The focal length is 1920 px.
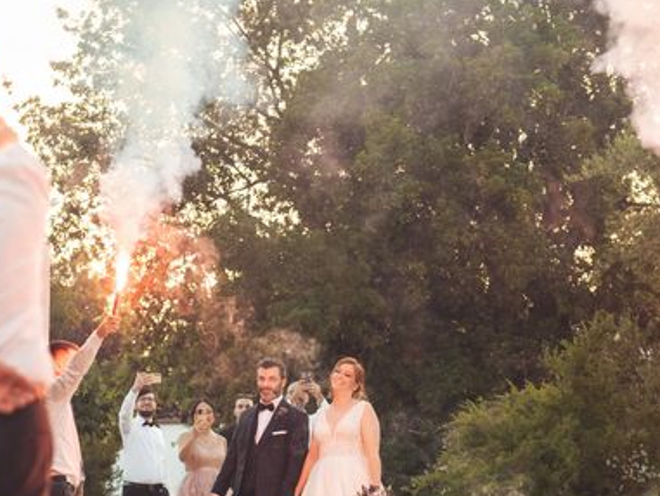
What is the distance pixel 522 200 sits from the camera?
34.5 meters

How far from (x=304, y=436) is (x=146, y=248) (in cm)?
2234

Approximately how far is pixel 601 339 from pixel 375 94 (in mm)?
15112

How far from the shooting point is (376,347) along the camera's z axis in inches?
1408

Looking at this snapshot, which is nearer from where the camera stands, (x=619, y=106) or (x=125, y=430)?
(x=125, y=430)

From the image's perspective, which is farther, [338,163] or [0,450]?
[338,163]

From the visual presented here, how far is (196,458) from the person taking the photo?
20365 millimetres

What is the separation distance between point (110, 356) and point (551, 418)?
34.4 meters

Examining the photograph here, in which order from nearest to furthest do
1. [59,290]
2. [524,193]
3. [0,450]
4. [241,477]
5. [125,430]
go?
[0,450]
[241,477]
[125,430]
[524,193]
[59,290]

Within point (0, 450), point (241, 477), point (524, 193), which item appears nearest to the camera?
point (0, 450)

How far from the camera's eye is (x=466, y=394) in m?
34.9

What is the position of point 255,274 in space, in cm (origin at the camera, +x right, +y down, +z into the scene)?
(-141, 51, 3622)

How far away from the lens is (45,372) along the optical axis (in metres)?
4.43

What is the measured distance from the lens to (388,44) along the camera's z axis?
122 ft

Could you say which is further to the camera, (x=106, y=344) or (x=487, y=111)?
(x=106, y=344)

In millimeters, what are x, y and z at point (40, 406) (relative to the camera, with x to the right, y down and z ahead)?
(-668, 366, 4425)

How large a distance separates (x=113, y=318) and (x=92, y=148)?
31268mm

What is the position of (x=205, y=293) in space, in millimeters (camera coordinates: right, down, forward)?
(-2390, 880, 36749)

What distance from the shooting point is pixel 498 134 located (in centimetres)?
3686

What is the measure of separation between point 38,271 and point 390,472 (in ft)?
97.8

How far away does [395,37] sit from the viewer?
36.7m

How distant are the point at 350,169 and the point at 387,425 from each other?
4958 mm

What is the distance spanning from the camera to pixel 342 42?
39390 mm
